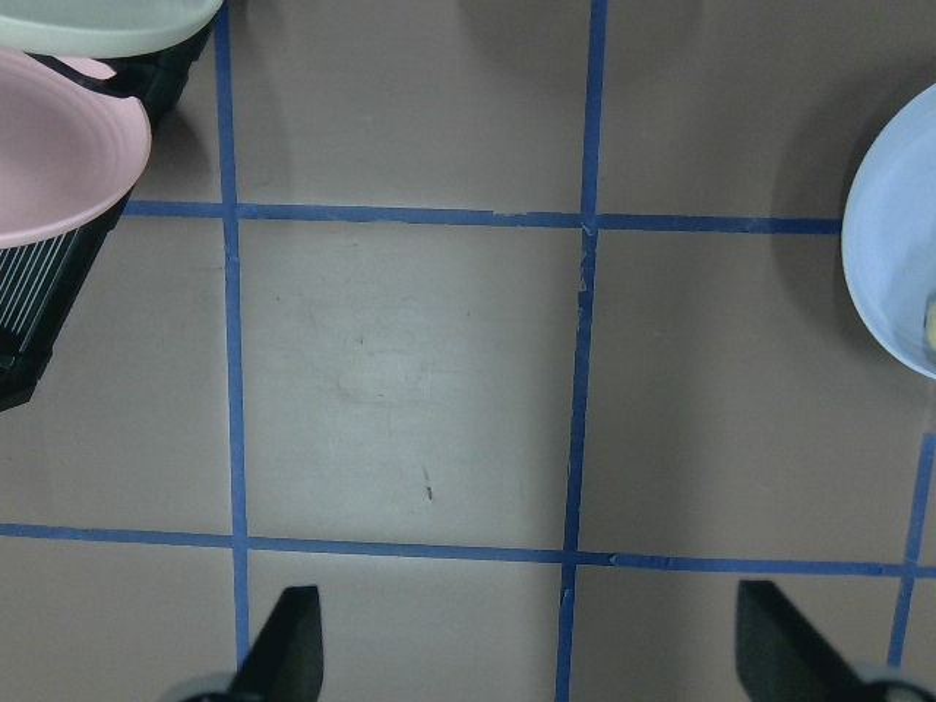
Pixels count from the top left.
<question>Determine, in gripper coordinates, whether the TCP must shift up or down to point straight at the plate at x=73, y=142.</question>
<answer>up</answer>
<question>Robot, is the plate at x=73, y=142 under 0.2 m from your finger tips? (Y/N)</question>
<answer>N</answer>
